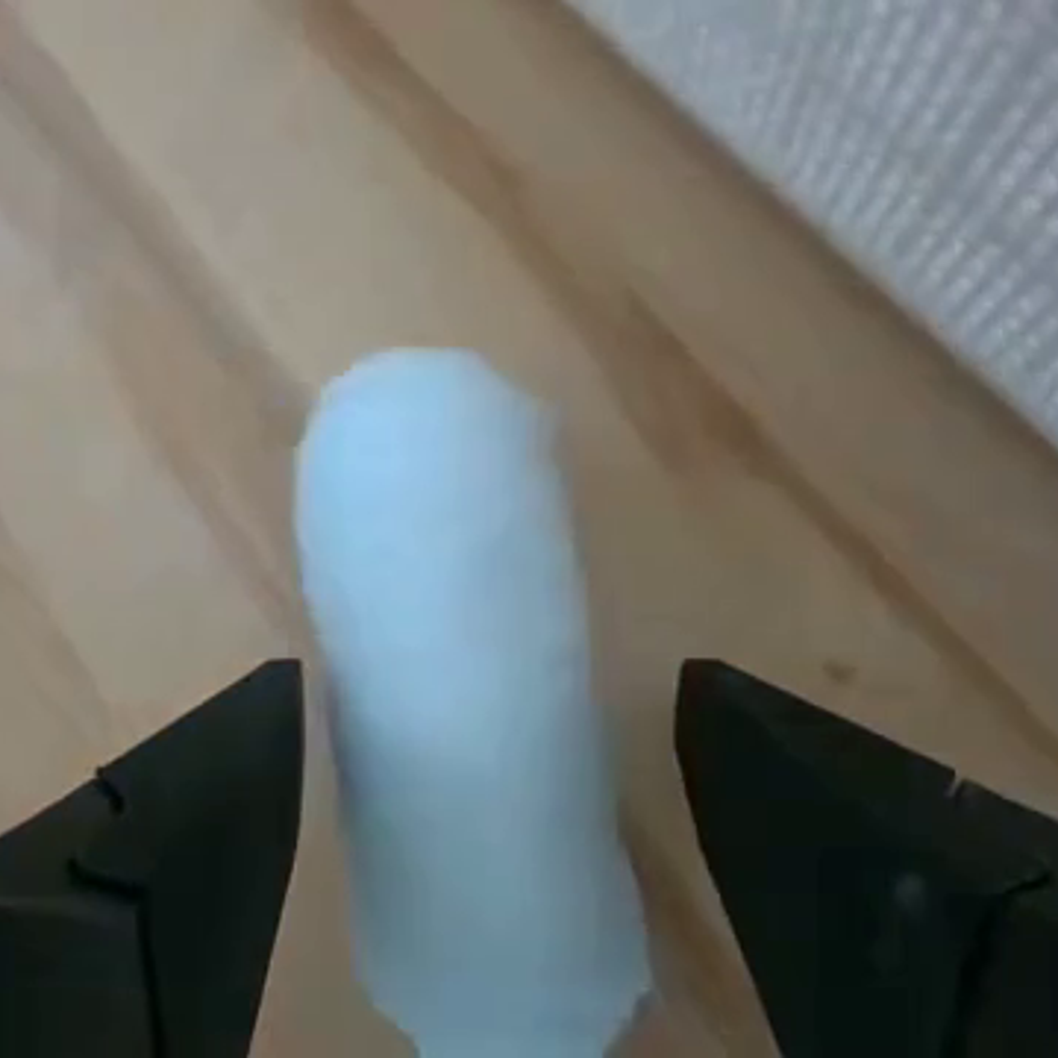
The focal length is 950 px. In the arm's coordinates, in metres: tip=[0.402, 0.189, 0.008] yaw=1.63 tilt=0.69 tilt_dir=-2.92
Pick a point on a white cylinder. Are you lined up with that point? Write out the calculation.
White cylinder: at (462, 692)
Where the gripper would land if lowered vertically: (487, 697)
Error right in the image ≈ -0.003 m
Error up in the image ≈ 0.000 m
Image right, in the arm's axes = (cos(yaw), sin(yaw)) = (cos(1.63), sin(1.63)) = (-0.059, 0.998)
Image up, in the arm's axes = (-sin(yaw), cos(yaw)) = (-0.998, -0.059)
Move = error right × image right + error up × image up = -0.003 × (-0.059, 0.998) + 0.000 × (-0.998, -0.059) = (0.000, -0.003) m
New position = tip + move = (0.402, 0.189) + (0.000, -0.003) = (0.402, 0.186) m
Length of the move = √(0.000² + (-0.003)²) = 0.003 m
Lined up (within 0.02 m)? 0.003 < 0.02, so yes
